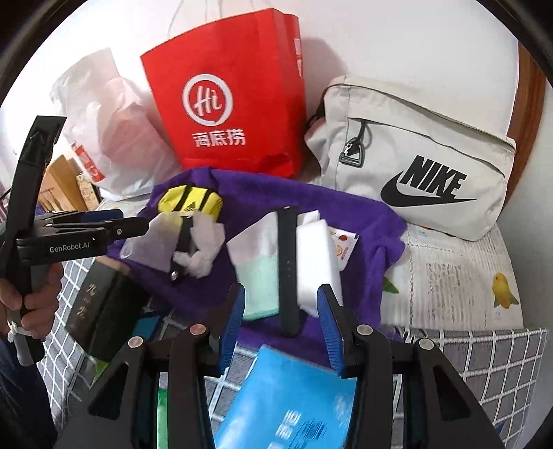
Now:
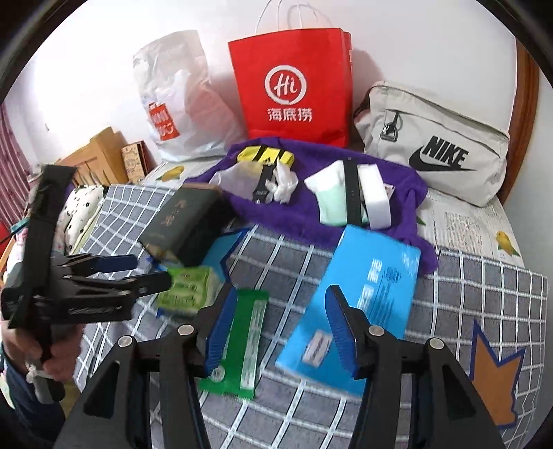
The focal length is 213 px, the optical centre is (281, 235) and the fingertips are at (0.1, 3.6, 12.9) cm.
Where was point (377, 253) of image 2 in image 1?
[297, 398]
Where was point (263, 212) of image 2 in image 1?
[179, 291]
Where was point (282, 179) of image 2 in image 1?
[200, 242]
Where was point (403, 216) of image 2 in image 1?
[366, 285]
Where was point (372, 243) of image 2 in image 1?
[292, 380]
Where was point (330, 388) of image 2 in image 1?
out of view
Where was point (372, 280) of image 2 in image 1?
[282, 436]
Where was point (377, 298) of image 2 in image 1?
out of view
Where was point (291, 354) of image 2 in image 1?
out of view
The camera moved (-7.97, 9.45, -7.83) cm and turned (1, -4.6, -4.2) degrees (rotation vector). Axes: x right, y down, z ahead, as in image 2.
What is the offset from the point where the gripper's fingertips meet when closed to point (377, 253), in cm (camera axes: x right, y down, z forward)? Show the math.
In image 1: (297, 398)
Lens distortion: too large to triangulate
Depth by eye: about 18.5 cm
Right of the camera: about 9.1 cm
Down from the camera: about 1.7 cm
From the fingertips = (right, down, depth) - fingertips = (9.1, 1.7, 18.5) - (0.1, 3.6, 12.9) = (9.0, -1.9, 5.6) cm
Between the fingers? no
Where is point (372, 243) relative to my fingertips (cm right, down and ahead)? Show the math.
In image 1: (292, 380)
Lens distortion: too large to triangulate
Depth by eye: about 19.5 cm
Right of the camera: about 8.9 cm
Down from the camera: about 0.8 cm
From the fingertips = (right, down, depth) - fingertips = (8.9, 0.8, 19.5) - (0.1, 3.6, 12.9) = (8.8, -2.8, 6.6) cm
Between the fingers? no
